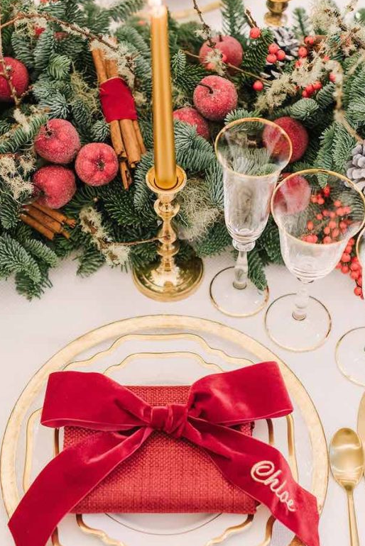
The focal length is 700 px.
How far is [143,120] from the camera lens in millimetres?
986

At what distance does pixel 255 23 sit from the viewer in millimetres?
1003

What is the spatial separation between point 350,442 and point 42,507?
0.36m

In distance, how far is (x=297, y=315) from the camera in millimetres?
953

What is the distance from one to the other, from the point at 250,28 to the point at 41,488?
0.76 meters

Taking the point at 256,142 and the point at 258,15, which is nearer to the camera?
the point at 256,142

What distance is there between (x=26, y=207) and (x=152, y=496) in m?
0.42

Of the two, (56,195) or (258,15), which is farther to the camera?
(258,15)

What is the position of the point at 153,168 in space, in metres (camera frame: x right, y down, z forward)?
(-0.03, -0.12, 0.79)

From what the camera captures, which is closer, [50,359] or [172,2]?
[50,359]

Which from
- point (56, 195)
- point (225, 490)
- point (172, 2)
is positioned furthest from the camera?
point (172, 2)

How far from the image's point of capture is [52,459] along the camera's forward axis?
80 centimetres

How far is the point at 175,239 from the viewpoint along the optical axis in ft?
3.09

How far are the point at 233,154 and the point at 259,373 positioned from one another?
267 millimetres

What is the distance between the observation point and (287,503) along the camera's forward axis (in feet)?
2.46

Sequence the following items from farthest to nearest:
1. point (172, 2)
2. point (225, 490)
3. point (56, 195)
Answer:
point (172, 2), point (56, 195), point (225, 490)

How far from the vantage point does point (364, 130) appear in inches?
37.3

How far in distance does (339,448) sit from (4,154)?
0.55 meters

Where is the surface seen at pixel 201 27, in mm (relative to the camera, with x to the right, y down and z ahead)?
(29, -381, 1077)

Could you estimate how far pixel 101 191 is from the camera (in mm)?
960

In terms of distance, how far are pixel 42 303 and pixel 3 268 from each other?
0.26 ft

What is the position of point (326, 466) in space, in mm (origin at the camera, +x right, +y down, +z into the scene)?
(166, 223, 813)

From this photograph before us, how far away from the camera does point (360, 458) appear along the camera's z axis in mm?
829
